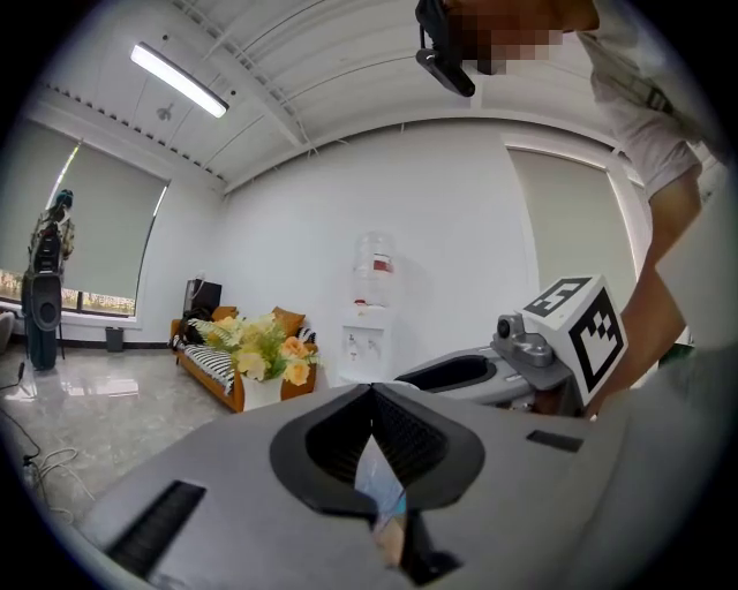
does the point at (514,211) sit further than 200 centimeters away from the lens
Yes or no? no
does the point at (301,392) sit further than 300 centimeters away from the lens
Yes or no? no
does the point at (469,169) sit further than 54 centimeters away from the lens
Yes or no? yes
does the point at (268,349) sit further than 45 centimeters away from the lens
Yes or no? no
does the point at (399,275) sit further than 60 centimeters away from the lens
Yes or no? yes
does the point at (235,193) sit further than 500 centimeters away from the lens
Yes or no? no
